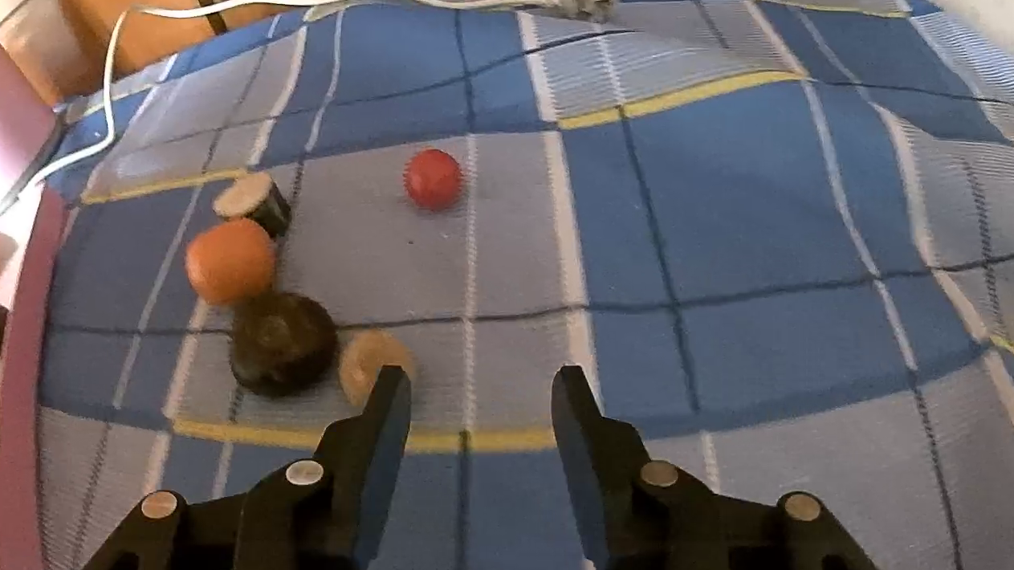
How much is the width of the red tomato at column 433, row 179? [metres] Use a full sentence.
A gripper closing on the red tomato at column 433, row 179 needs an opening of about 0.028 metres.
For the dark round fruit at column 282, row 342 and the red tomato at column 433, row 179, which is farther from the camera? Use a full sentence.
Of the dark round fruit at column 282, row 342 and the red tomato at column 433, row 179, the one sitting further away is the red tomato.
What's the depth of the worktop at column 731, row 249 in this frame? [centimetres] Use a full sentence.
The distance between the lens and the worktop at column 731, row 249 is 18.2 centimetres.
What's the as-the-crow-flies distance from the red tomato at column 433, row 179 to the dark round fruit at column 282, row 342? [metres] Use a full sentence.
The distance from the red tomato at column 433, row 179 to the dark round fruit at column 282, row 342 is 0.093 metres.
